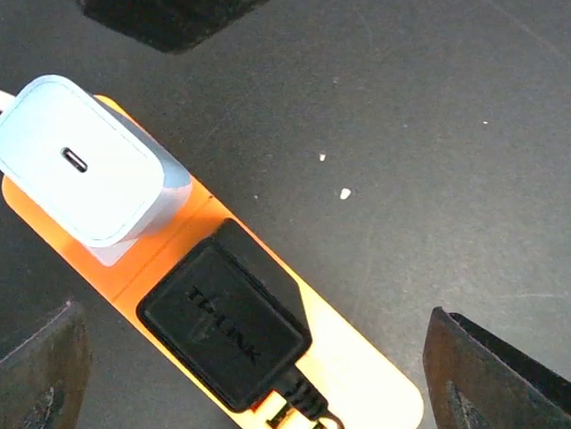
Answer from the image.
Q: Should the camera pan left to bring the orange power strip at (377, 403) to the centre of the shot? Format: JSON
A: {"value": "no"}
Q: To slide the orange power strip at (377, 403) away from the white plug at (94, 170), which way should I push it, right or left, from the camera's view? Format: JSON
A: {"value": "right"}
